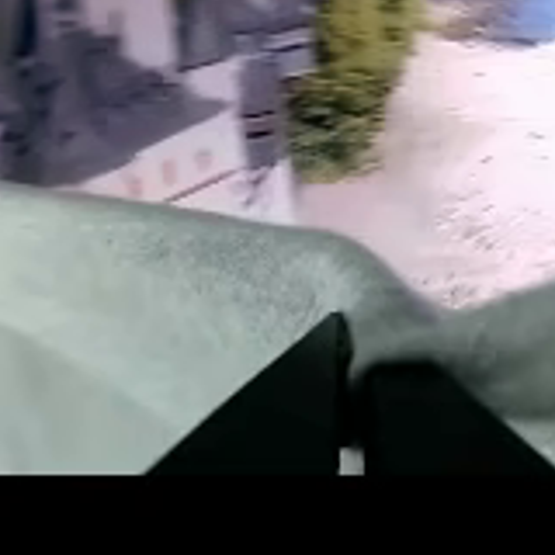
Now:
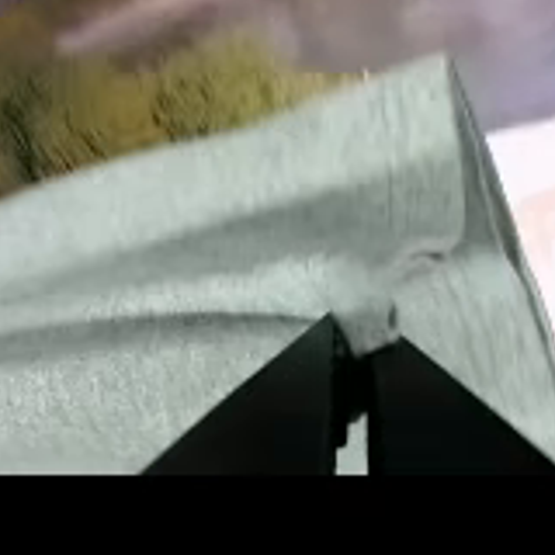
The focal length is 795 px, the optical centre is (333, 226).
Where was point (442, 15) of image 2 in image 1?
out of view
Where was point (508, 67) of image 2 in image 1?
out of view
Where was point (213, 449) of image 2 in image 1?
on the gripper
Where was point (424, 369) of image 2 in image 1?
on the gripper
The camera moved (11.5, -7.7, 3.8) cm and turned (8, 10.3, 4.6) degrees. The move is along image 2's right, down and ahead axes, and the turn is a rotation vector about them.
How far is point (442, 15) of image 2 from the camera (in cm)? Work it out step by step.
In image 1: out of view, so can't triangulate
Depth by eye ≈ 29.0 cm
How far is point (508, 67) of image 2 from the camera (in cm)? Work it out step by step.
In image 1: out of view, so can't triangulate
Depth by eye ≈ 28.4 cm
